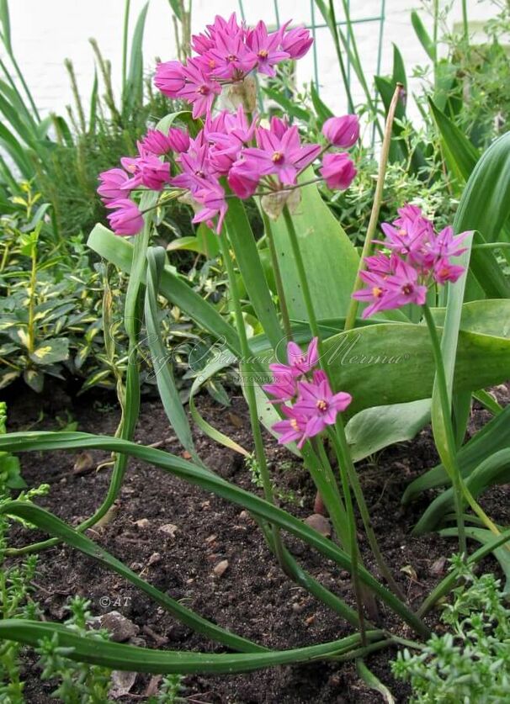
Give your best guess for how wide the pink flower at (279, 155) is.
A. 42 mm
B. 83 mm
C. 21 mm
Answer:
C. 21 mm
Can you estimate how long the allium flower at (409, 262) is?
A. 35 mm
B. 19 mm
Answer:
A. 35 mm
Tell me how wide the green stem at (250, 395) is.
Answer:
3 mm
